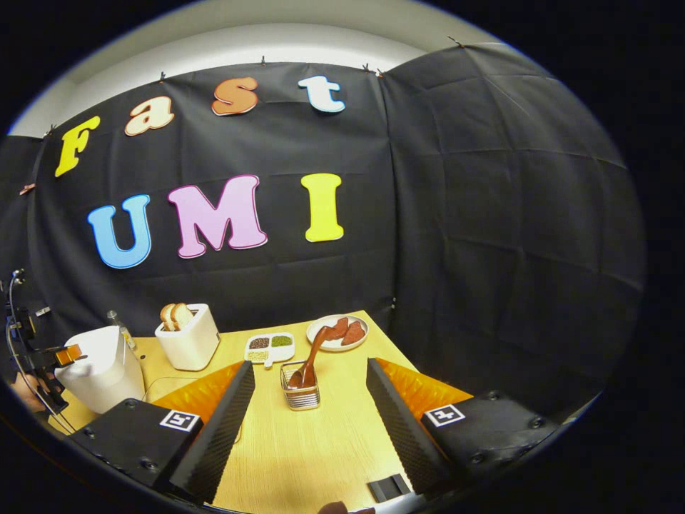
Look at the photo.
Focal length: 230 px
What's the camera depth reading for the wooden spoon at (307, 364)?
I'd say 17.3 in.
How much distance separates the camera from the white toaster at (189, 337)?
I'd estimate 19.2 in.
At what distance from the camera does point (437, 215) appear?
Roughly 34.1 in.
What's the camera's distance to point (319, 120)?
Point (319, 120) sits about 33.1 in away.
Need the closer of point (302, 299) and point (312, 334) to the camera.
It's point (312, 334).
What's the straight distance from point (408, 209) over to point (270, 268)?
Somewhere around 26.3 in.
